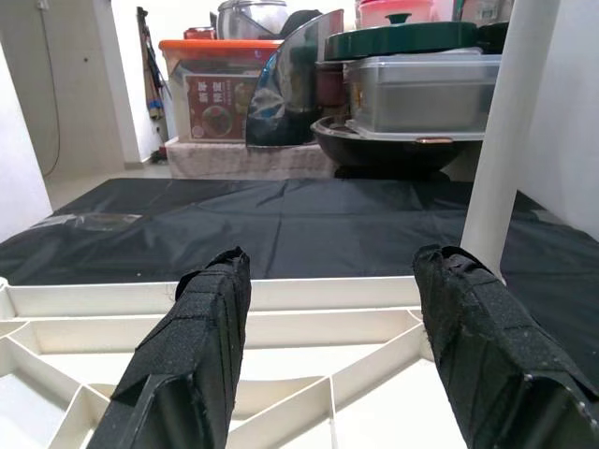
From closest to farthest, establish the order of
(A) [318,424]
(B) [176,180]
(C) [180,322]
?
(C) [180,322] < (A) [318,424] < (B) [176,180]

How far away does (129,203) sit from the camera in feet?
2.167

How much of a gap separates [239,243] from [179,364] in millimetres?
456

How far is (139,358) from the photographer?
64 millimetres

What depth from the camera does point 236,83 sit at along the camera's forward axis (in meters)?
1.043

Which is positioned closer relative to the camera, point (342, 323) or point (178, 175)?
point (342, 323)

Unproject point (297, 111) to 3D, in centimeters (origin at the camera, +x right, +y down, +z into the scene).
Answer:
(-1.2, -31.1, 108.4)

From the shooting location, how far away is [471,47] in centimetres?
72.6

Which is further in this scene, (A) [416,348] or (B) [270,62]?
(B) [270,62]

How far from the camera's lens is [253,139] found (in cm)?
107.0

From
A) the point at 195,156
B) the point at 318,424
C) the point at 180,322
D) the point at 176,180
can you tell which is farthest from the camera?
the point at 195,156

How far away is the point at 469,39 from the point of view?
723 mm

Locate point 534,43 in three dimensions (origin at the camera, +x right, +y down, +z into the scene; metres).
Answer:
(0.178, -0.136, 0.290)

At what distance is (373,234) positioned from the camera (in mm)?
539

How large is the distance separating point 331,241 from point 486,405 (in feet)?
1.478

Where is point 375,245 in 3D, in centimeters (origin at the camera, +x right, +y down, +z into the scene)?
(9.9, 3.3, 50.6)

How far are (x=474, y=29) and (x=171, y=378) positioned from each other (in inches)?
33.67

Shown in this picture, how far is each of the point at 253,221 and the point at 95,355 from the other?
0.311 m

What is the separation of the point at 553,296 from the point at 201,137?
3.138 ft

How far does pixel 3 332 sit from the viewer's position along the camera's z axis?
12.37 inches

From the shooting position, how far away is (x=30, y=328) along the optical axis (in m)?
0.307

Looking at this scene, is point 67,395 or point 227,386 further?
point 67,395

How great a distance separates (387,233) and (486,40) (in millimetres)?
481
